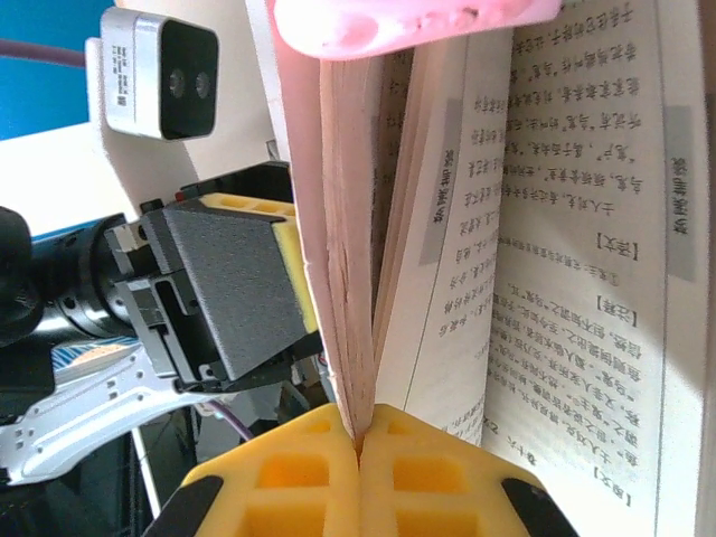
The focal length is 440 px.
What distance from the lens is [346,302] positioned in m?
0.08

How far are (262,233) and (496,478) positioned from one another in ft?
0.29

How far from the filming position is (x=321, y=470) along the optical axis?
0.07 meters

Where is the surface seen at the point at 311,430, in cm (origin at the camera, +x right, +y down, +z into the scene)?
(-0.8, 2.9, 7.8)

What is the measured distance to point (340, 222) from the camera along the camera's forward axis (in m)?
0.07

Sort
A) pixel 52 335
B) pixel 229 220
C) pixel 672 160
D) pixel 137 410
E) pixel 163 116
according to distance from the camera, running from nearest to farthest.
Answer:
pixel 672 160, pixel 229 220, pixel 163 116, pixel 52 335, pixel 137 410

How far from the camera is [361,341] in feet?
0.27

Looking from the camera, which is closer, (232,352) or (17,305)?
(232,352)

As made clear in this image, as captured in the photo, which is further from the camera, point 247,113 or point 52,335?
point 247,113

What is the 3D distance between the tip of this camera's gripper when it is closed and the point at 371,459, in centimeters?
2.7

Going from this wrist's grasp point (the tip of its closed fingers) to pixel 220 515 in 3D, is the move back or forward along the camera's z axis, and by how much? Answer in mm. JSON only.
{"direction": "back", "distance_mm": 40}

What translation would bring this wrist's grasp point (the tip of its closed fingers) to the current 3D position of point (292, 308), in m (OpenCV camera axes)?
(-0.020, -0.022, 0.039)

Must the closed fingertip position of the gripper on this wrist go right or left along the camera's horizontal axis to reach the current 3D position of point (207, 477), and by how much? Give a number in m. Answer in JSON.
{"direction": "left", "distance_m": 0.023}

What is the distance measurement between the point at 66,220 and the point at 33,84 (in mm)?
165

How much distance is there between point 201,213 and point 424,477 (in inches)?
3.78

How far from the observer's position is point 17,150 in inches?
19.67

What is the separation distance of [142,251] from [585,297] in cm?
14.1

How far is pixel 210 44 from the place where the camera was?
0.18 meters

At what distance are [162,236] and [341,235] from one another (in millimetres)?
85

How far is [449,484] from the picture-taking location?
7.0 cm

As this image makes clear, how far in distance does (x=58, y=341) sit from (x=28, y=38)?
415 millimetres

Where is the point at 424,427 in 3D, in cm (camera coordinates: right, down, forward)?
(1.2, 2.8, 7.8)

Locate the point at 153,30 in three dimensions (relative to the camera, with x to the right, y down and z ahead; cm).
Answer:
(-7.0, -8.2, 15.1)

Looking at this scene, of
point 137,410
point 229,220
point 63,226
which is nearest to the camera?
point 229,220

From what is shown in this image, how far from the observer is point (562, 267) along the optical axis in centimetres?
10.9

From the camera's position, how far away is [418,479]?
0.07 meters

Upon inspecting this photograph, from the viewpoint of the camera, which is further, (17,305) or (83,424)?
(83,424)
